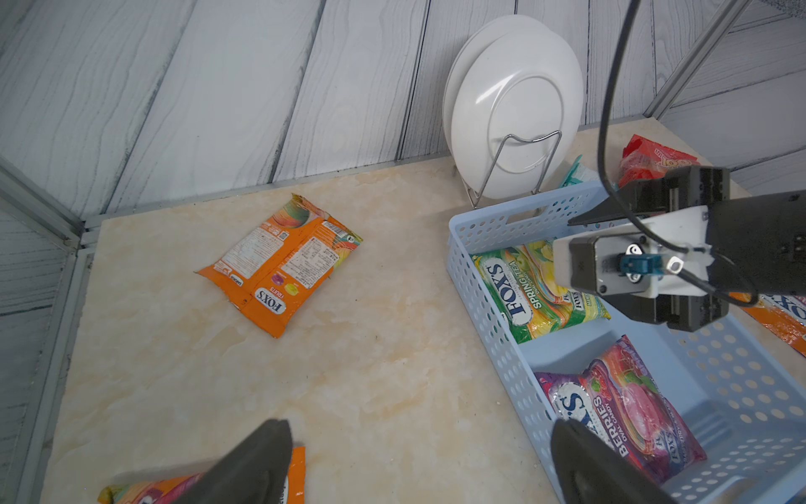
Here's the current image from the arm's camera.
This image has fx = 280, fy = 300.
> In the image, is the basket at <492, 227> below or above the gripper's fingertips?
above
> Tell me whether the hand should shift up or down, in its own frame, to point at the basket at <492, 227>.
down
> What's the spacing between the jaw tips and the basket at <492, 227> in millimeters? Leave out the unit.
308
